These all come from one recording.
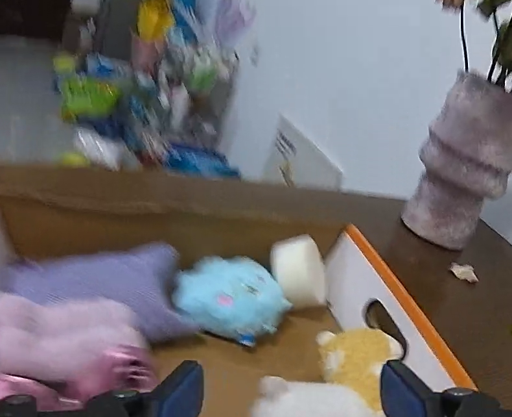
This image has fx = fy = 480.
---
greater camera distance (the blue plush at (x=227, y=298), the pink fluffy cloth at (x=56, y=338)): The blue plush
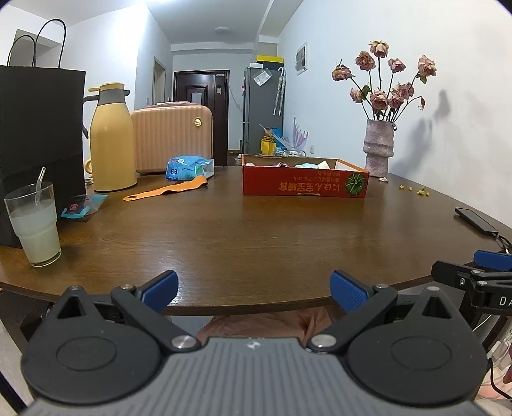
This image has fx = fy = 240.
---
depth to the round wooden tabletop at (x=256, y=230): 39 cm
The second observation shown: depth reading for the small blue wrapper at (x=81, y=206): 40 cm
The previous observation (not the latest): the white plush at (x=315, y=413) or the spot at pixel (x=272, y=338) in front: The white plush at (x=315, y=413)
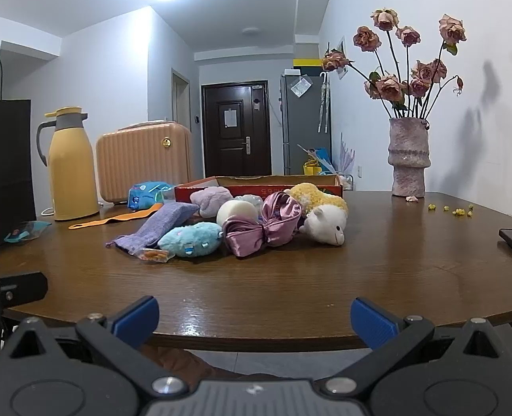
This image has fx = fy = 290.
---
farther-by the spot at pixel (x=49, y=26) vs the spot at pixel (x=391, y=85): 180 cm
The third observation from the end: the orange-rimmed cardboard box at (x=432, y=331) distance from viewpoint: 33 cm
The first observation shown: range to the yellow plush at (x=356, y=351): 33 cm
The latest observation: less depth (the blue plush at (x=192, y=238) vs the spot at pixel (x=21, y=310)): The spot at pixel (x=21, y=310)
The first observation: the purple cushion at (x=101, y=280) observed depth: 34 cm
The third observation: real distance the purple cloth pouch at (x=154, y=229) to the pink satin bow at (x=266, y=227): 17 cm
